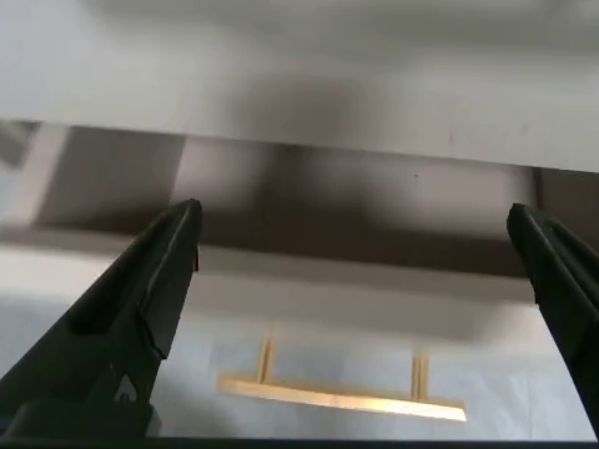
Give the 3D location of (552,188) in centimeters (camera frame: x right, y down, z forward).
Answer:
(21.2, -3.0, 32.9)

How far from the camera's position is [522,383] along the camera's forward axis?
581mm

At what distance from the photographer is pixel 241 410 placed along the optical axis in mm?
616

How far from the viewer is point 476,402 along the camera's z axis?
579 millimetres

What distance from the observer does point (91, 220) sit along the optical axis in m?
0.262

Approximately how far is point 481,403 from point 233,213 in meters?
0.470

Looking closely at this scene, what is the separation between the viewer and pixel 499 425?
0.566 m

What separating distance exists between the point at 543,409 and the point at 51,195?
2.151ft

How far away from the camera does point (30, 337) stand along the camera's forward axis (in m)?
0.692

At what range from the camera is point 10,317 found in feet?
2.308

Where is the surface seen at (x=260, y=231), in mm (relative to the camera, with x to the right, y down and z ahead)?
(-34, 6, 361)

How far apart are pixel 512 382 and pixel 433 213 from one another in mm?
396

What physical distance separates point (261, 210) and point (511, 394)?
0.480 meters

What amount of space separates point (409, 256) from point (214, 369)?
0.430 m

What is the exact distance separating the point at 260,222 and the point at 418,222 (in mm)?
137

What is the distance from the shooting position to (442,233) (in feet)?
1.111

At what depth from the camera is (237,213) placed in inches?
14.49

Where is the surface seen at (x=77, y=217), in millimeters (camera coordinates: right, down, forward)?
(-130, -4, 249)
